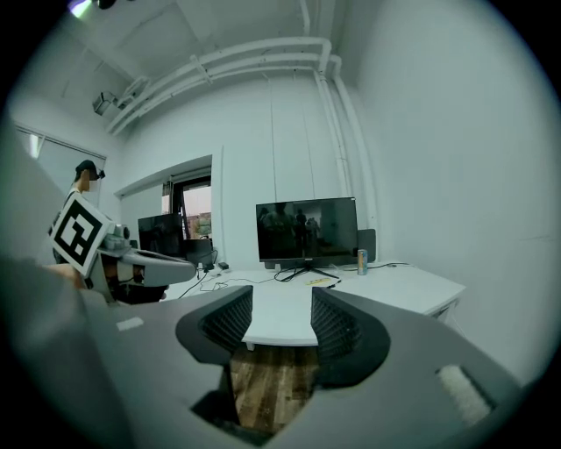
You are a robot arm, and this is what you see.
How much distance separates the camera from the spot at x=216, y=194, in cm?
approx. 104 cm
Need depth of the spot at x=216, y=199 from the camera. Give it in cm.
approx. 104 cm
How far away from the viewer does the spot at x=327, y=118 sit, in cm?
approx. 92 cm
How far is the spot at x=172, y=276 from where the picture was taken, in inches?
approx. 5 in
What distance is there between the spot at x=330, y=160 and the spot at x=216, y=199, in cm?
approx. 98 cm
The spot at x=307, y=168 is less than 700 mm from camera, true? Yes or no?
no
